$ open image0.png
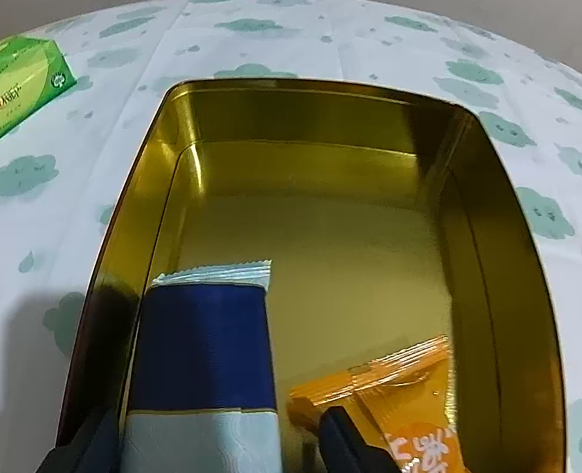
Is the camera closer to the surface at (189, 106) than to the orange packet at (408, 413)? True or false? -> false
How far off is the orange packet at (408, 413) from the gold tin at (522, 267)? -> Best guess: 8.6 centimetres.
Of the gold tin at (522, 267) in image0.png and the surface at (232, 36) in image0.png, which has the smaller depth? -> The gold tin at (522, 267) in image0.png is the nearer one.
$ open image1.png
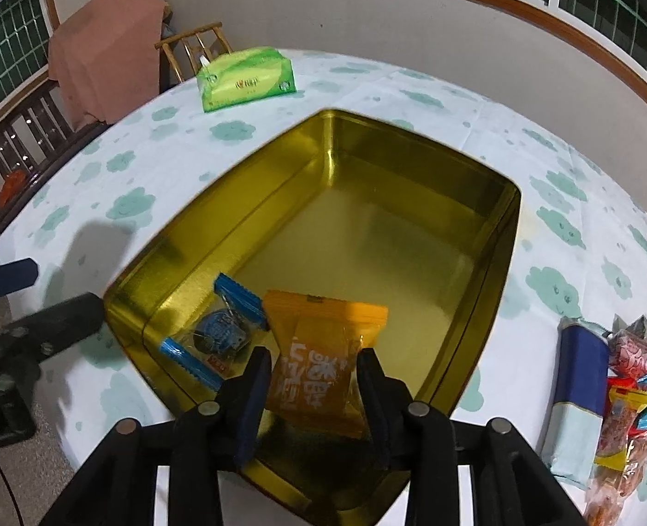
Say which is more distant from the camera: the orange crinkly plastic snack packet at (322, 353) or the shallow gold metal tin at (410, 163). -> The shallow gold metal tin is further away.
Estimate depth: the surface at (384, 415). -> 7.1 centimetres from the camera.
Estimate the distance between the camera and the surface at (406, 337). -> 16.2 centimetres, roughly.
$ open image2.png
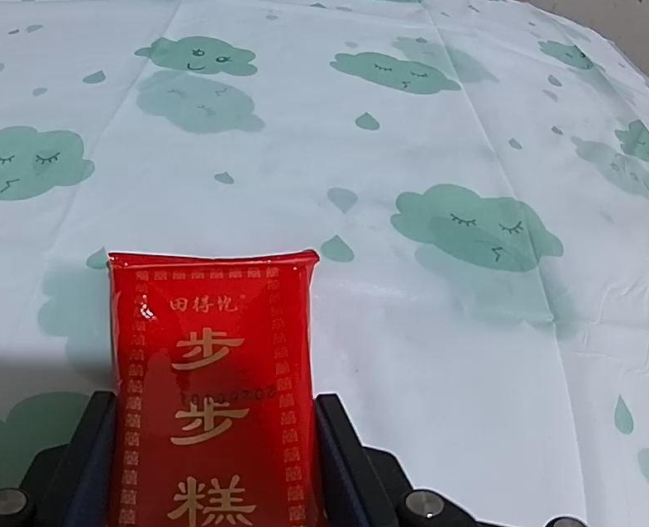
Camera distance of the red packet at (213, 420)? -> It's about 10.8 centimetres away.
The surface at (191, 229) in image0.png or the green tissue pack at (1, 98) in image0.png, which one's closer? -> Looks like the surface at (191, 229) in image0.png.
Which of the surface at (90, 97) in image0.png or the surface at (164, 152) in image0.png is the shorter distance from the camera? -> It looks like the surface at (164, 152) in image0.png is nearer.
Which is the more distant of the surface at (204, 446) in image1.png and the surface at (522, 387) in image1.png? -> The surface at (522, 387) in image1.png, by depth.
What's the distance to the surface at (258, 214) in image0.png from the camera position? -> Around 20.1 centimetres.
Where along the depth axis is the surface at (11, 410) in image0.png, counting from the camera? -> It's roughly 12.8 centimetres from the lens.
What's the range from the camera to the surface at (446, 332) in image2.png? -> Estimated at 15.8 centimetres.
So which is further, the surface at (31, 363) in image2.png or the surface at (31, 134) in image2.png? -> The surface at (31, 134) in image2.png is deeper.
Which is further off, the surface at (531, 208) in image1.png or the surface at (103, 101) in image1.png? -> The surface at (103, 101) in image1.png, I'd say.
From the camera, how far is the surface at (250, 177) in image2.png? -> 19.0 centimetres or so.
